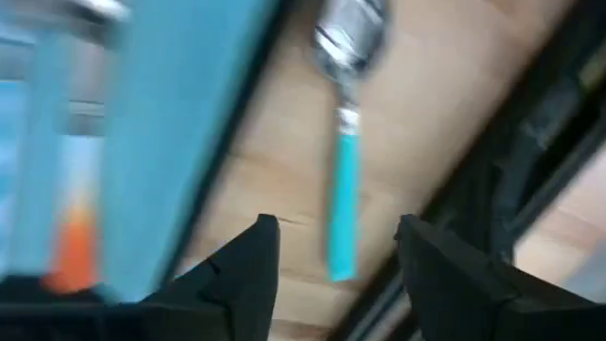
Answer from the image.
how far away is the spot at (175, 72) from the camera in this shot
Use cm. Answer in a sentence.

From where the picture was taken, the spot at (175, 72) is about 16.4 cm away.

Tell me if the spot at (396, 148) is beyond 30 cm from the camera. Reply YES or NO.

NO

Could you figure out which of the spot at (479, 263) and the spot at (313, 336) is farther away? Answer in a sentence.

Of the pair the spot at (479, 263) and the spot at (313, 336), the one farther out is the spot at (313, 336).

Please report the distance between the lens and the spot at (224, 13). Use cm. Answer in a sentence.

The distance between the lens and the spot at (224, 13) is 15.2 cm.

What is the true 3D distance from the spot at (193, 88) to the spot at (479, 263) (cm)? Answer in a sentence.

The distance separating the spot at (193, 88) and the spot at (479, 263) is roughly 14.4 cm.

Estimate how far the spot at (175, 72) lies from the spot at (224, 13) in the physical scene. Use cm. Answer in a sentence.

The segment joining the spot at (224, 13) and the spot at (175, 72) has a length of 3.6 cm.

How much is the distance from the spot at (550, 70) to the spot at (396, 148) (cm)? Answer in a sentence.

distance from the spot at (550, 70) to the spot at (396, 148) is roughly 9.5 cm

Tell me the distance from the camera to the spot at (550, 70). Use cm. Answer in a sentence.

The camera is separated from the spot at (550, 70) by 19.6 cm.

